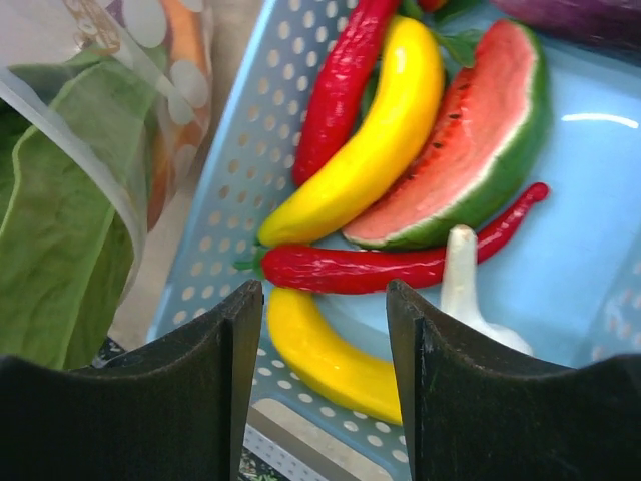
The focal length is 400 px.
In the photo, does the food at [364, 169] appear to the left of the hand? No
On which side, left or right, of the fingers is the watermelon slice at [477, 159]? Right
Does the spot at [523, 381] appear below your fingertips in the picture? Yes
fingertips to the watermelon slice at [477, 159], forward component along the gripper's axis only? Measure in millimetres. 69mm
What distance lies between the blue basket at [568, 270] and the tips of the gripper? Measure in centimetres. 14.1cm
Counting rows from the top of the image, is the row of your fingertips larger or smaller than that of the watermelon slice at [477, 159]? Larger
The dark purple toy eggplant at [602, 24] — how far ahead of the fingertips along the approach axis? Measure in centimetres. 11.1cm
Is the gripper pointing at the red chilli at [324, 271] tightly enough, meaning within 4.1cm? No
